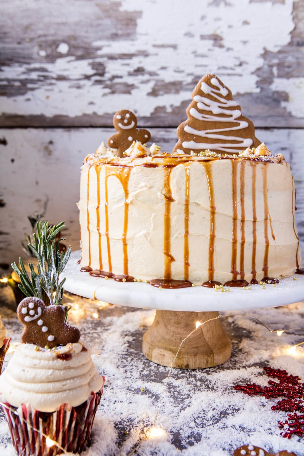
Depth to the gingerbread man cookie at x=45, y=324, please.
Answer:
45.2 centimetres.
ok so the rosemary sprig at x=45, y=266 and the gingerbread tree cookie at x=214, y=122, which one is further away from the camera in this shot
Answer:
The gingerbread tree cookie.
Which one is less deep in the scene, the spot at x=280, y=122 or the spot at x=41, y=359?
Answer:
The spot at x=41, y=359.
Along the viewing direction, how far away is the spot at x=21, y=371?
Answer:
44.0 centimetres.
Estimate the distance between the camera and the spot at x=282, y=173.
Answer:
57.3 centimetres.
